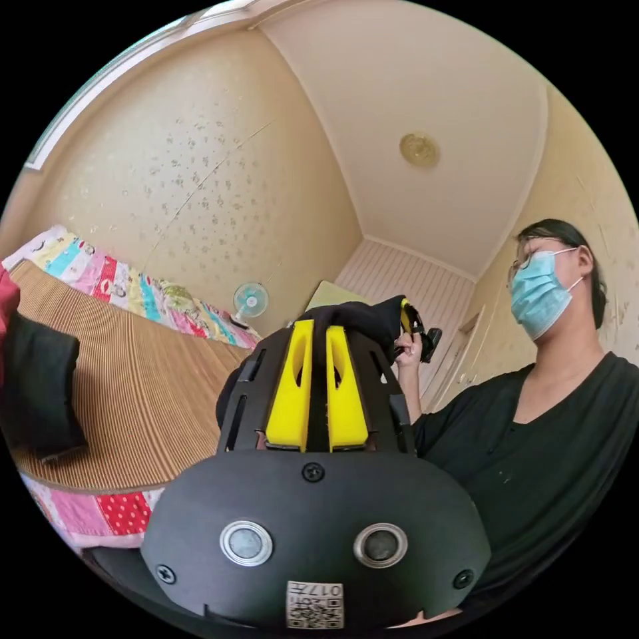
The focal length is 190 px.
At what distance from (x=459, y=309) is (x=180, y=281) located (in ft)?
12.232

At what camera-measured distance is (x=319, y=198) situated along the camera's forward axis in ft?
7.125

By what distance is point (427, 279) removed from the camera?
112.32 inches

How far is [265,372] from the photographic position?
83 millimetres

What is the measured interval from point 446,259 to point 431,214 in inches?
38.87

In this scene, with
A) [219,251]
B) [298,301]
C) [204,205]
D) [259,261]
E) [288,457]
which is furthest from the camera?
[298,301]

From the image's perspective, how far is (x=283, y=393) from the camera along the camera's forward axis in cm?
7.5

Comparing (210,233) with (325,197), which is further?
(325,197)

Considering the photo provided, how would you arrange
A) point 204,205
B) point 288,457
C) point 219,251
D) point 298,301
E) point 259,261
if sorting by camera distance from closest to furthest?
point 288,457, point 204,205, point 219,251, point 259,261, point 298,301

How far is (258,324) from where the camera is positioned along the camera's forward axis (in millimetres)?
2448

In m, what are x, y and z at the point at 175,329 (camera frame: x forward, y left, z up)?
(0.890, 0.843, -0.017)

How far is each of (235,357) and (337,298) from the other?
6.767ft

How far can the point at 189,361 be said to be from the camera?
737 millimetres

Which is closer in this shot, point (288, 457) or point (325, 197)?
point (288, 457)

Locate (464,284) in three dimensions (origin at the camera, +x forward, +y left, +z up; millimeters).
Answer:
(2645, -2446, 715)

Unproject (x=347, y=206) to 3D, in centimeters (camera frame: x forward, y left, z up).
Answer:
(264.7, -41.3, 192.4)

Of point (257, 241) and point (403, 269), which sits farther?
point (403, 269)

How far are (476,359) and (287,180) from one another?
102.26 inches

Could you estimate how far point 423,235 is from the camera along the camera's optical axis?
254.1 centimetres

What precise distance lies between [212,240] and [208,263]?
0.719 feet

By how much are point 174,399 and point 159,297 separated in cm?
100.1

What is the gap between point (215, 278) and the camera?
1687mm

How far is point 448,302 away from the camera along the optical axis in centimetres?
266.1
